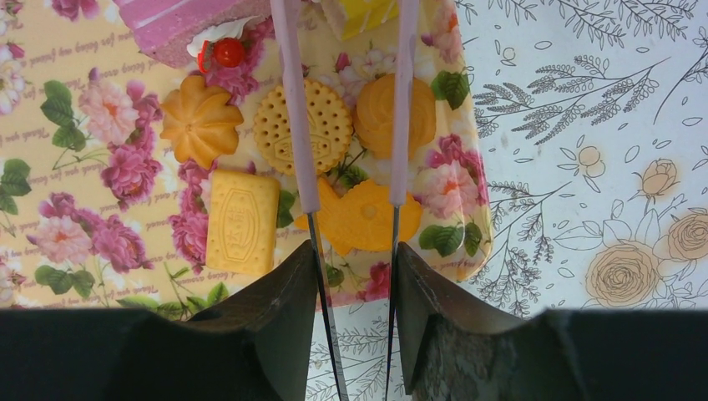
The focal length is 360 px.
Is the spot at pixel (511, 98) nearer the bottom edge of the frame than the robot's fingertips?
no
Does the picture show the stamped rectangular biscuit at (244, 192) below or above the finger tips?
above
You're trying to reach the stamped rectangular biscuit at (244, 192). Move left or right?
left
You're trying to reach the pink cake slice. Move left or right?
left
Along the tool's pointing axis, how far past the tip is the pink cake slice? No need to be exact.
8 cm
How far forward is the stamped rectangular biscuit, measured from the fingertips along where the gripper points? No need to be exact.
4 cm
